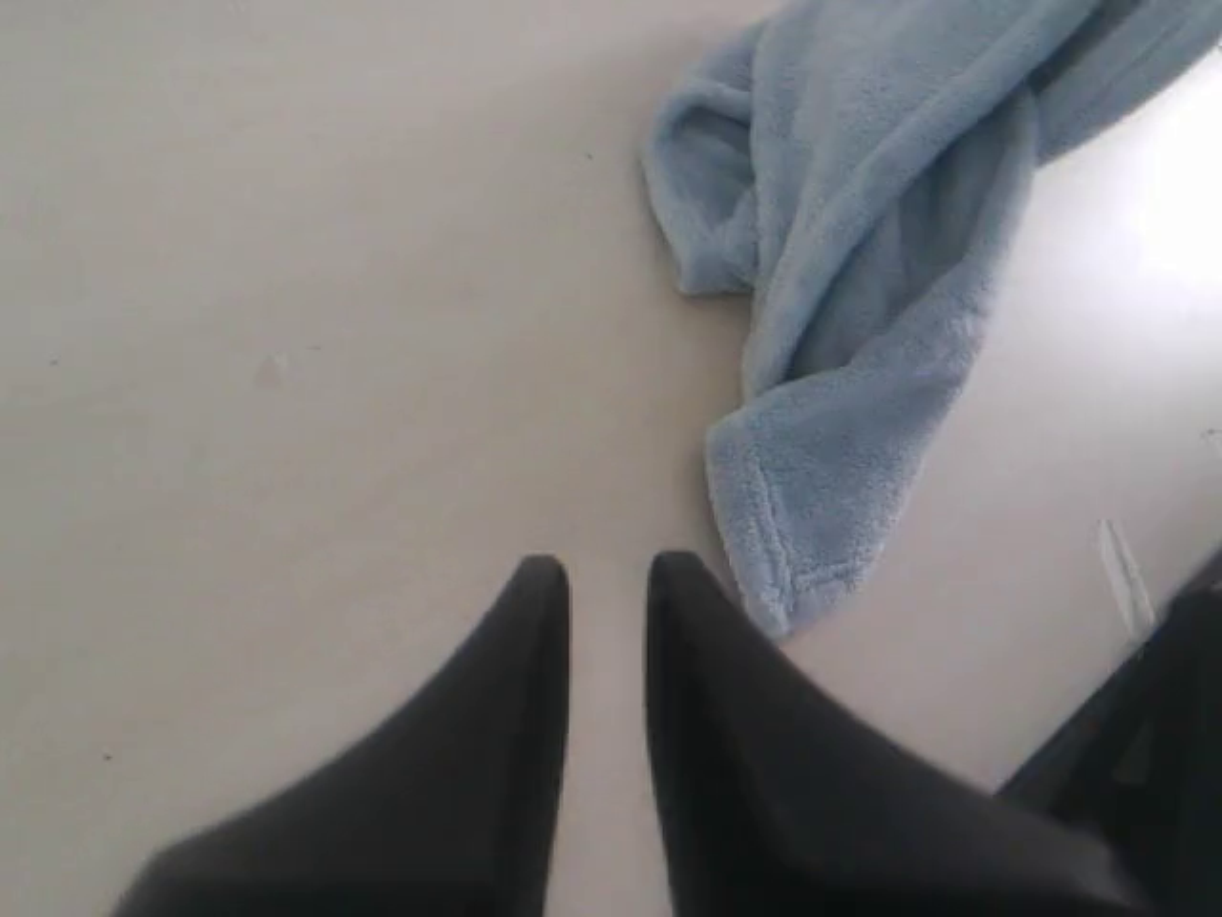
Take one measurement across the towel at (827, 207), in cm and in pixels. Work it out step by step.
Physical span ≈ 19.2 cm
Endpoints: (665, 100), (990, 314)
Span in the image = sqrt((990 - 665)^2 + (314 - 100)^2) = 389 px
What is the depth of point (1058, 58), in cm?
40.2
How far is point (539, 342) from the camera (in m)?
0.410
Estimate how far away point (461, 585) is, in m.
0.355
